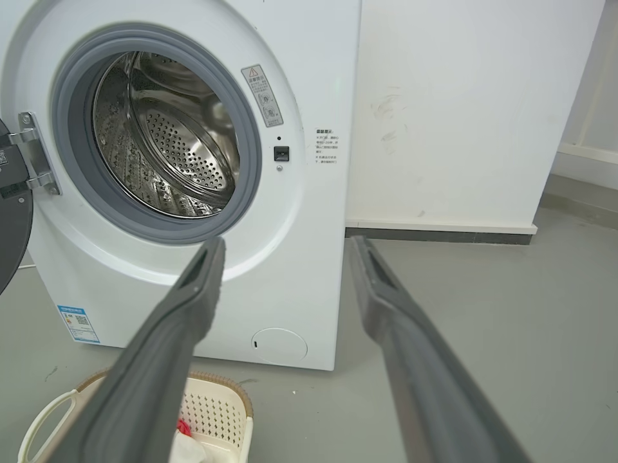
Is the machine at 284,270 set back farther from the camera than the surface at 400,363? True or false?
True.

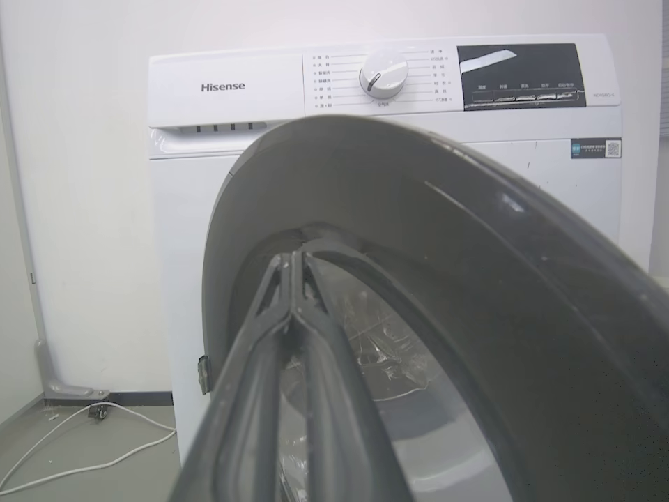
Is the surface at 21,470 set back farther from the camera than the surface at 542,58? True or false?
True.

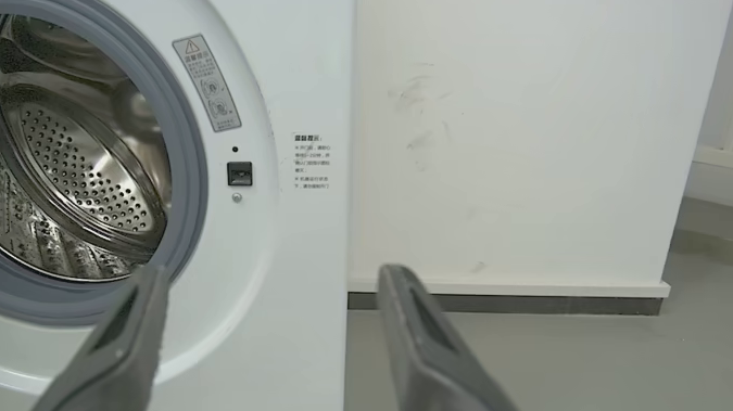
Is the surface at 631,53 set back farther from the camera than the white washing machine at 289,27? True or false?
True.

